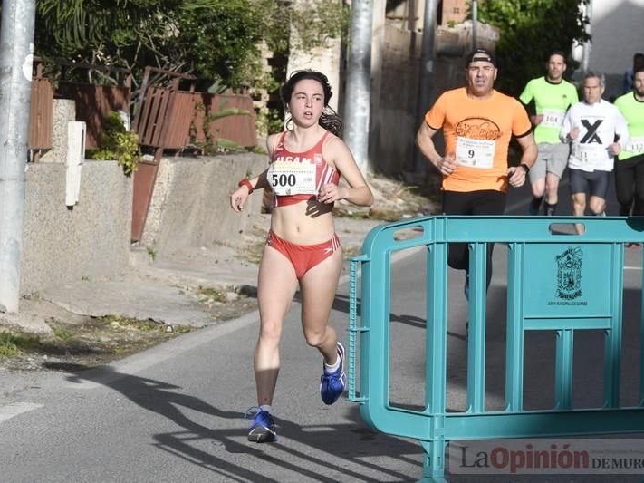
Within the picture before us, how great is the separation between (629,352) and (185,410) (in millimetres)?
2442

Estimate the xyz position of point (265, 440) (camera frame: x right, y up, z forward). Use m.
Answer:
(-0.25, -0.89, 6.40)

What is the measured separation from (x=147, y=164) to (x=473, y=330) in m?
9.05

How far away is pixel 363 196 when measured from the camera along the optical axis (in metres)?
6.69

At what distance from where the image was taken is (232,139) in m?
17.0

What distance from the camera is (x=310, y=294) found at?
6734mm

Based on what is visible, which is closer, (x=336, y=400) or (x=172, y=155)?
(x=336, y=400)

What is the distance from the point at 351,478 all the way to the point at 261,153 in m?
12.2

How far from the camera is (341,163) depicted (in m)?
6.70

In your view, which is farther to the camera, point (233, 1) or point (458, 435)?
point (233, 1)

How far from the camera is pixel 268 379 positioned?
6542mm

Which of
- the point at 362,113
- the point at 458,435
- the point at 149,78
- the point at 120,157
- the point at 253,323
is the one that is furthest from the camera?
the point at 362,113

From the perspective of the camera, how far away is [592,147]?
14134 millimetres

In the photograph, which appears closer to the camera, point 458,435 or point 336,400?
point 458,435

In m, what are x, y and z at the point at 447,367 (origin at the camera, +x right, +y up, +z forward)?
(0.77, -0.77, 8.76)

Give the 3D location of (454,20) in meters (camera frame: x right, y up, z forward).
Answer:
(3.17, 5.30, 34.18)

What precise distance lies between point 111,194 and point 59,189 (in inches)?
46.9

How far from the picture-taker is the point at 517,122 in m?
9.29

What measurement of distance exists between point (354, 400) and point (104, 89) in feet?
27.6

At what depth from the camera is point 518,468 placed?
242 inches

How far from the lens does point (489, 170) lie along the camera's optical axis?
30.7ft

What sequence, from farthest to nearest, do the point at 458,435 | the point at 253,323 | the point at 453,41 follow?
1. the point at 453,41
2. the point at 253,323
3. the point at 458,435

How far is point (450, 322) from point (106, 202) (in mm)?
3447
